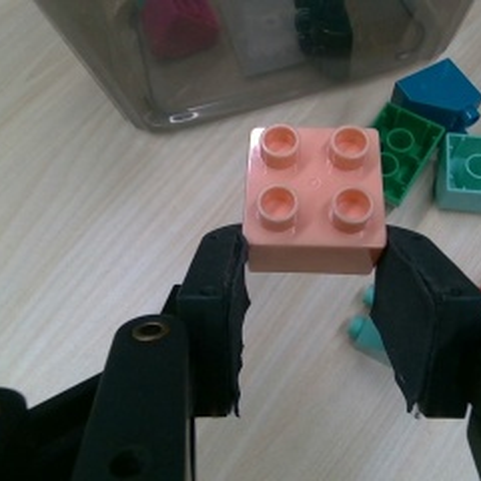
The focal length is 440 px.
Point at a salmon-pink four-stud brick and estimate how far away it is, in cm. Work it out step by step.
Location: (315, 197)
Edges: (248, 197), (384, 201)
Apparent size = √((384 - 248)² + (201 - 197)²) = 136 px
Physical size ≈ 3.1 cm
Depth = focal length · physical size / apparent size = 440 · 3.1 / 136 = 10.0 cm
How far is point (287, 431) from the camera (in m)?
0.19
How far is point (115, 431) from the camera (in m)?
0.05
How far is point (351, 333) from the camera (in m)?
0.19
